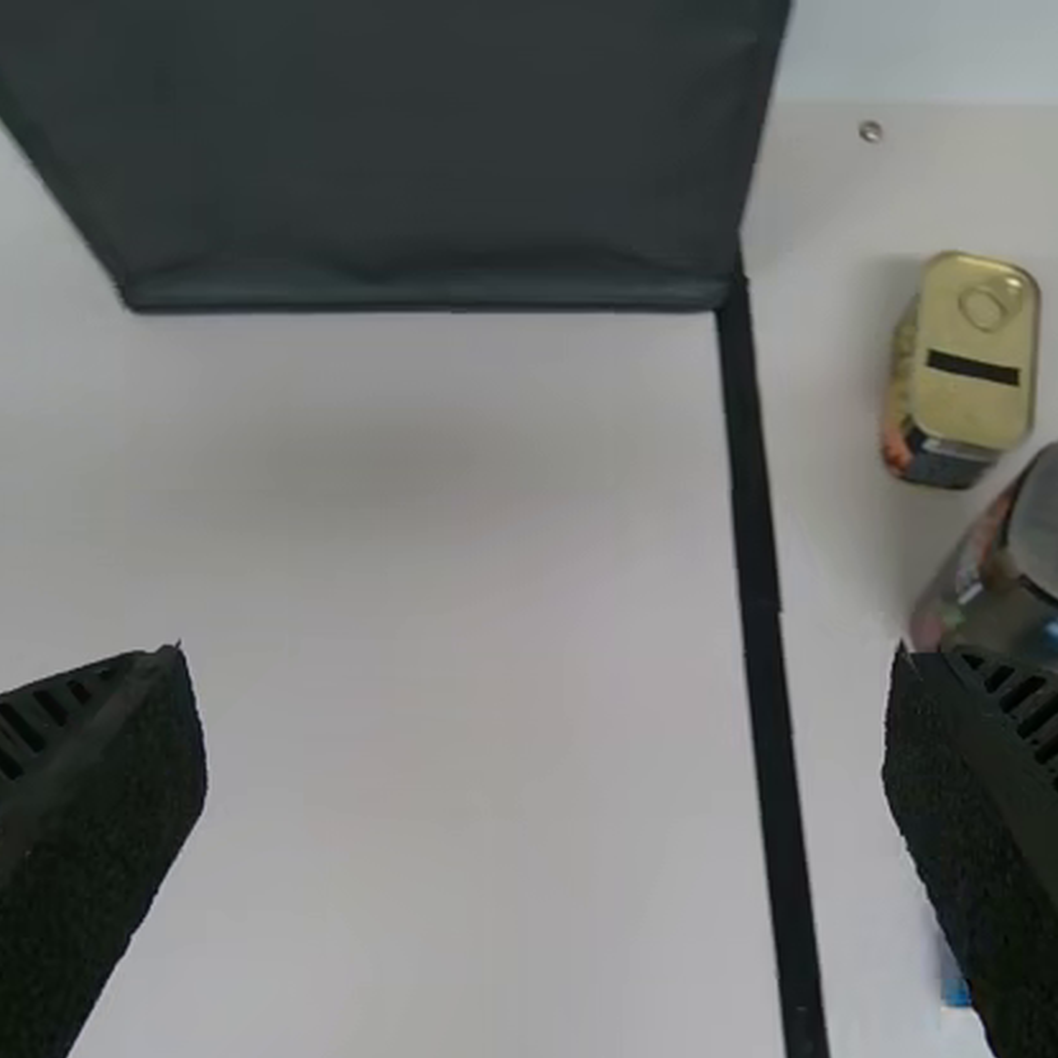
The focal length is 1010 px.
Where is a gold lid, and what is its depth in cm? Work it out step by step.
Position in the image: (980, 304)
Endpoints: (915, 346), (1035, 357)
Apparent span = √((1035 - 915)² + (357 - 346)²) = 121 px
Physical span ≈ 5.5 cm
Distance from the camera = focal length · physical span / apparent span = 1010 · 5.5 / 121 = 45.9 cm
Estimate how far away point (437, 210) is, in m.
0.439
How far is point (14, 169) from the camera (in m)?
0.516
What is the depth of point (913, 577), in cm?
46.4
